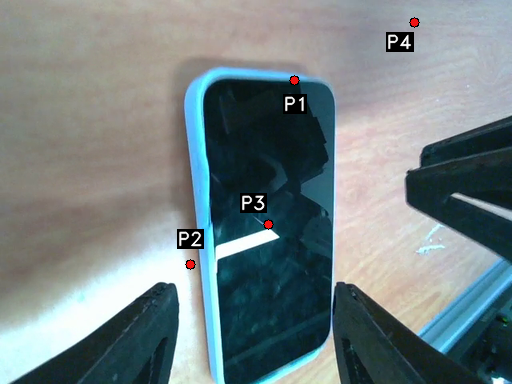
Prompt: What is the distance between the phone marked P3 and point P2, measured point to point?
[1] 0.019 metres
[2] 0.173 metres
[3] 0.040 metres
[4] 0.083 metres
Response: 3

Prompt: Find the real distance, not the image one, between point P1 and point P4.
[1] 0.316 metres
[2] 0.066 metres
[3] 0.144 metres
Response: 3

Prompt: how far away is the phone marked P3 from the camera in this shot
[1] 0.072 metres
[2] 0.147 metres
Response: 2

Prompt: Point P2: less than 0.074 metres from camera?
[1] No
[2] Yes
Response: 1

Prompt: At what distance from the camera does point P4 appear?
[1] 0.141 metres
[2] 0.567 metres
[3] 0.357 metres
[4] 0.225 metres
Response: 4

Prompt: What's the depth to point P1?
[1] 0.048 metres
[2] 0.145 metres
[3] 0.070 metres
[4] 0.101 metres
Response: 2

